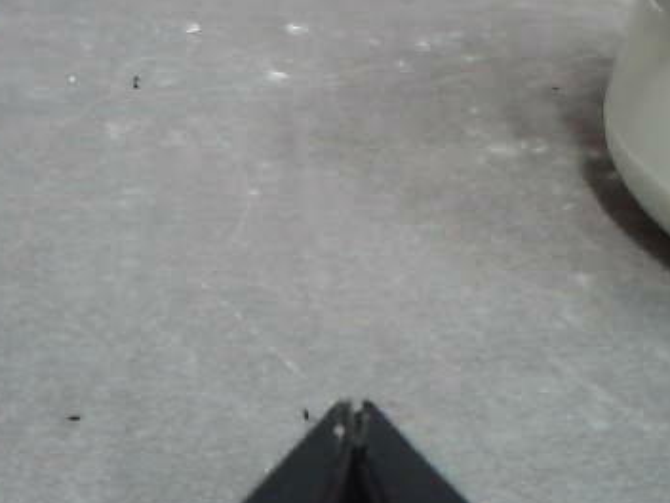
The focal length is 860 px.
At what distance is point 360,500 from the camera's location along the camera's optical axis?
4.32 inches

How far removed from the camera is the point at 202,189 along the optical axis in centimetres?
38.3

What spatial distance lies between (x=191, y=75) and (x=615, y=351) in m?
0.28

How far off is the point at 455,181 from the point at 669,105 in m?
0.10

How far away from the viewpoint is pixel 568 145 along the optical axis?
0.43m

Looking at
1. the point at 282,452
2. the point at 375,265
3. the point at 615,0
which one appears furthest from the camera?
the point at 615,0

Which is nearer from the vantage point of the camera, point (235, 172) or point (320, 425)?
point (320, 425)

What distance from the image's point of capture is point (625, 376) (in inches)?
11.70

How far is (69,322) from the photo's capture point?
1.003 feet

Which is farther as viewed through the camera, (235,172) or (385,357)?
(235,172)

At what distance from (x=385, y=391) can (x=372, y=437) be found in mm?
171

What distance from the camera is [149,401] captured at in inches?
10.88

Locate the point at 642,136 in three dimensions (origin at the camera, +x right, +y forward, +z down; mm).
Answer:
(123, 345, -46)

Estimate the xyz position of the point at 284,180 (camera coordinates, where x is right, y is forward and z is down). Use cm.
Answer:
(-2.3, 39.3, -3.2)

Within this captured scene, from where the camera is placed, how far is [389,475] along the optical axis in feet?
0.34

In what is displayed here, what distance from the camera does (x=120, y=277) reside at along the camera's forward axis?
32.8cm

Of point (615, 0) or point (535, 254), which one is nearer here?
point (535, 254)

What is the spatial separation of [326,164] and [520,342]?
14.1cm

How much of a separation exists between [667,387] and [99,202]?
0.24 metres

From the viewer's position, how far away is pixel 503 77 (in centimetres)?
50.0

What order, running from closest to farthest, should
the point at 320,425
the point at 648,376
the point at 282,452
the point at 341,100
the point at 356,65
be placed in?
the point at 320,425 < the point at 282,452 < the point at 648,376 < the point at 341,100 < the point at 356,65

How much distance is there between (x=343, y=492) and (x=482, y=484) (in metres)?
0.16

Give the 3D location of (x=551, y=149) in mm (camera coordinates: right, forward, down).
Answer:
(108, 432, -51)
